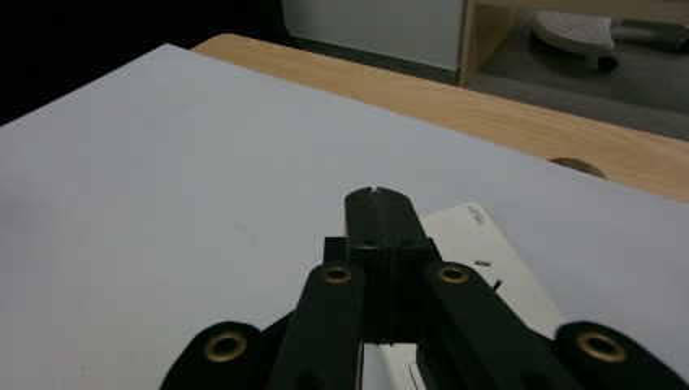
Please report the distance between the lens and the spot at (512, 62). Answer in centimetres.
152.5 centimetres
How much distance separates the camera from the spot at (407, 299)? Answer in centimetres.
7.9 centimetres
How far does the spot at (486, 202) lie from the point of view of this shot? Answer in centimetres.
24.4 centimetres
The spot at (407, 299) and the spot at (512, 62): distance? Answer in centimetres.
172.6 centimetres
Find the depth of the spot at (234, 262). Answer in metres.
0.238 metres
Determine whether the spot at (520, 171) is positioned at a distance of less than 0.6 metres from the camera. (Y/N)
Y
